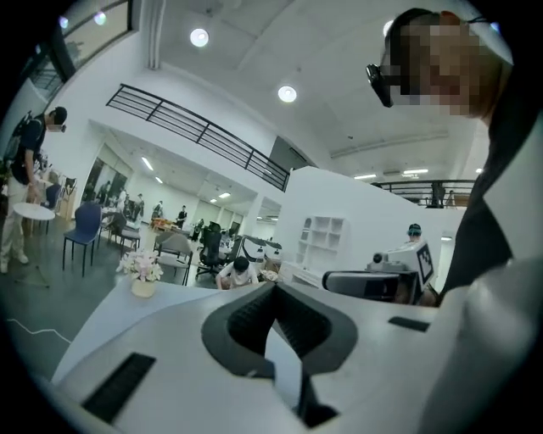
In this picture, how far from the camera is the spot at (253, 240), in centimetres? 272.3 cm or so.
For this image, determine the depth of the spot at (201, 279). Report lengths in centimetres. 214.9 cm, roughly.
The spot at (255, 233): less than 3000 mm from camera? no
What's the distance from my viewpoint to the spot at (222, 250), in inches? Close to 99.9 in.
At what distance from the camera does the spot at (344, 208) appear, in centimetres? Around 249.5 cm.
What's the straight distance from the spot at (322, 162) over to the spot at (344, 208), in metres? They're about 3.854 m apart.
